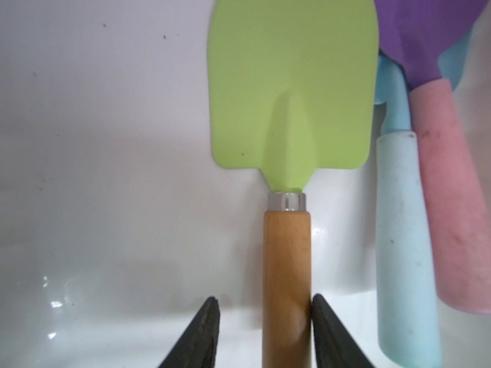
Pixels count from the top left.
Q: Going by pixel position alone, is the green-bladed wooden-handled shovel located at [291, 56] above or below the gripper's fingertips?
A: Above
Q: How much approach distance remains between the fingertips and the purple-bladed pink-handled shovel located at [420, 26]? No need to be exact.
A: 6 cm
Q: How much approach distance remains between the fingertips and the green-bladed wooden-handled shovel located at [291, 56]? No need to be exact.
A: 5 cm
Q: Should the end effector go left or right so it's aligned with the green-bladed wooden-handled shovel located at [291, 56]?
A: Right
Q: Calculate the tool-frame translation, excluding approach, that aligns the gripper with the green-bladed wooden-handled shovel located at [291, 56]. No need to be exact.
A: 1 cm right and 10 cm up
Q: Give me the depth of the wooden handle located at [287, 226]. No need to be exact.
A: 9 cm
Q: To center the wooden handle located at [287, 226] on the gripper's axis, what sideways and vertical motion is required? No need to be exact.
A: 1 cm right and 4 cm up
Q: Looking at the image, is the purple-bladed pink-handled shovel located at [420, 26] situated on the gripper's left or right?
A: Right
